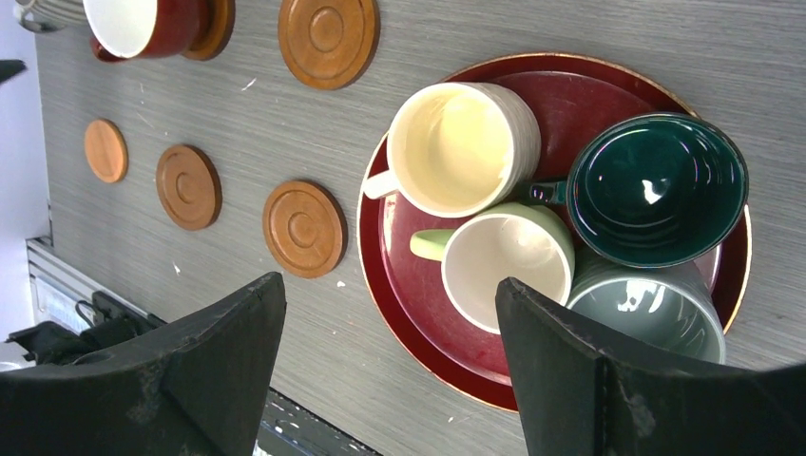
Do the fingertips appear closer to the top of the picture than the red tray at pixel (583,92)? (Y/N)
N.
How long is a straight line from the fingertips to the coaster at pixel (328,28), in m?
approx 0.323 meters
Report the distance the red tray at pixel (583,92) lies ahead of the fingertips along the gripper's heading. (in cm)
Looks like 19.7 centimeters.
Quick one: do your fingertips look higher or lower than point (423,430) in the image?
In the image, the fingertips appear higher than point (423,430).
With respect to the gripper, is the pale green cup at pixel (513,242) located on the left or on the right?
That's right.
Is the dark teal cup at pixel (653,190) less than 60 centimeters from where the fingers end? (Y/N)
Y
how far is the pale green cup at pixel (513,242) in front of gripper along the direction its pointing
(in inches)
Around 3.9 inches to go.
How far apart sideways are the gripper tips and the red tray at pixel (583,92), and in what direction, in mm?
It's 144 millimeters to the right.
